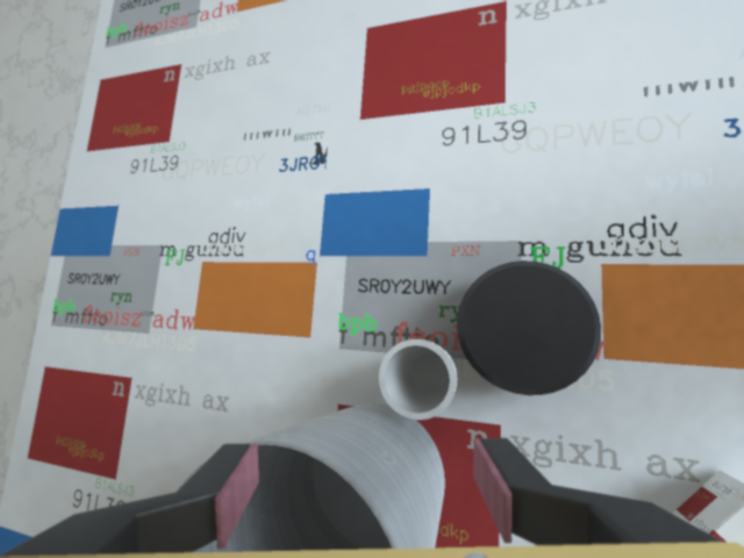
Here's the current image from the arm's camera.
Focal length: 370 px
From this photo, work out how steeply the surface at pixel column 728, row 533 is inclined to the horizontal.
0 deg

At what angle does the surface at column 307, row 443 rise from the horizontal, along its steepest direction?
89 deg

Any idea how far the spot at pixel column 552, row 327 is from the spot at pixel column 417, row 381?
10.3cm

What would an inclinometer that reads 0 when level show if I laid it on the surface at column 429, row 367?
0 deg

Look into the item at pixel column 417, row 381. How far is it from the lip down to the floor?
5.3cm

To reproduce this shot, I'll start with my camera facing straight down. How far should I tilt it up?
20 deg

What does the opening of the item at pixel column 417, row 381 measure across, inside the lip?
4.0cm

